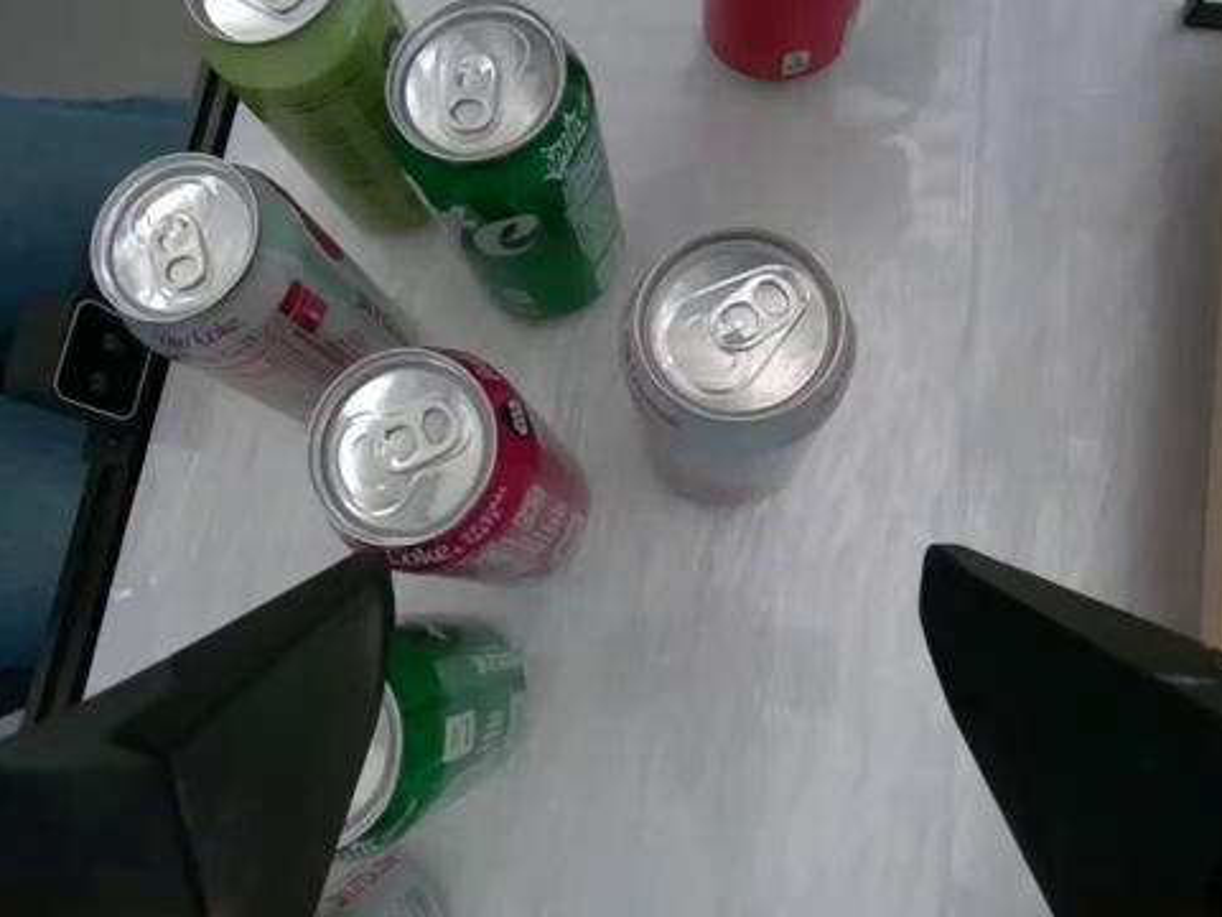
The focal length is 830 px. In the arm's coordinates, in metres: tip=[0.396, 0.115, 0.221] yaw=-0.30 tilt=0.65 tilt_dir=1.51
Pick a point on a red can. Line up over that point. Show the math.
Red can: pixel (444, 469)
Going straight down, the gripper lands at: (714, 654)
Gap right in the picture: about -0.067 m
Gap up in the picture: about 0.044 m
Picture right, in the arm's axes = (cos(yaw), sin(yaw)) = (cos(-0.30), sin(-0.30)) = (0.955, -0.296)
Picture up, in the arm's axes = (-sin(yaw), cos(yaw)) = (0.296, 0.955)
Move = gap right * picture right + gap up * picture up = -0.067 * (0.955, -0.296) + 0.044 * (0.296, 0.955) = (-0.051, 0.062) m
New position = tip + move = (0.396, 0.115) + (-0.051, 0.062) = (0.345, 0.177) m
Distance to move = sqrt((-0.051)^2 + 0.062^2) = 0.080 m
Already lined up (within 0.02 m)? 0.080 >= 0.02, so no
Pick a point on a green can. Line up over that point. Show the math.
Green can: pixel (495, 113)
Going straight down, the gripper lands at: (714, 654)
Gap right in the picture: about -0.055 m
Gap up in the picture: about 0.150 m
Picture right, in the arm's axes = (cos(yaw), sin(yaw)) = (cos(-0.30), sin(-0.30)) = (0.955, -0.296)
Picture up, in the arm's axes = (-sin(yaw), cos(yaw)) = (0.296, 0.955)
Move = gap right * picture right + gap up * picture up = -0.055 * (0.955, -0.296) + 0.150 * (0.296, 0.955) = (-0.008, 0.160) m
New position = tip + move = (0.396, 0.115) + (-0.008, 0.160) = (0.388, 0.275) m
Distance to move = sqrt((-0.008)^2 + 0.160^2) = 0.160 m
Already lined up (within 0.02 m)? 0.160 >= 0.02, so no
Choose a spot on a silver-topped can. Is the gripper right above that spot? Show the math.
Silver-topped can: pixel (737, 327)
Going straight down, the gripper lands at: (714, 654)
Gap right in the picture: about 0.012 m
Gap up in the picture: about 0.080 m
Picture right, in the arm's axes = (cos(yaw), sin(yaw)) = (cos(-0.30), sin(-0.30)) = (0.955, -0.296)
Picture up, in the arm's axes = (-sin(yaw), cos(yaw)) = (0.296, 0.955)
Move = gap right * picture right + gap up * picture up = 0.012 * (0.955, -0.296) + 0.080 * (0.296, 0.955) = (0.035, 0.073) m
New position = tip + move = (0.396, 0.115) + (0.035, 0.073) = (0.431, 0.188) m
Distance to move = sqrt(0.035^2 + 0.073^2) = 0.081 m
Lined up (within 0.02 m)? 0.081 >= 0.02, so no
